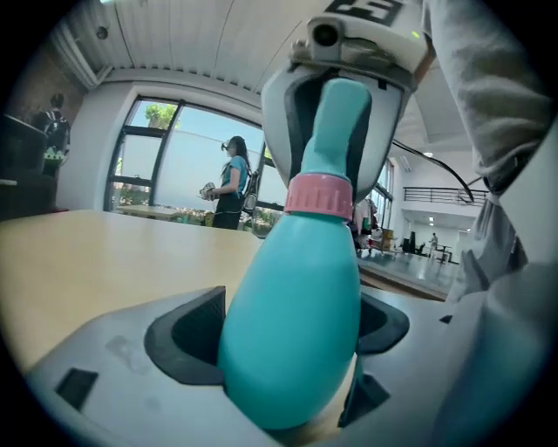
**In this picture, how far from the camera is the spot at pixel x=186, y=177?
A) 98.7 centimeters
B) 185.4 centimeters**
B) 185.4 centimeters

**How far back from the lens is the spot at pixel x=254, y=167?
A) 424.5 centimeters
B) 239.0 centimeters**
B) 239.0 centimeters

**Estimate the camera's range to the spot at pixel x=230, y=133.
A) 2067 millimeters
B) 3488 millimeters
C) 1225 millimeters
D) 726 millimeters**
A) 2067 millimeters

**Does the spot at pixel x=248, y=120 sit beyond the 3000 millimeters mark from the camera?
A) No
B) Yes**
A) No

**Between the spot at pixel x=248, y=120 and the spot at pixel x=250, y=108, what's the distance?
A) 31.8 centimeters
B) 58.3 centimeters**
A) 31.8 centimeters

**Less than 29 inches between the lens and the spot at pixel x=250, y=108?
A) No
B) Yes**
A) No

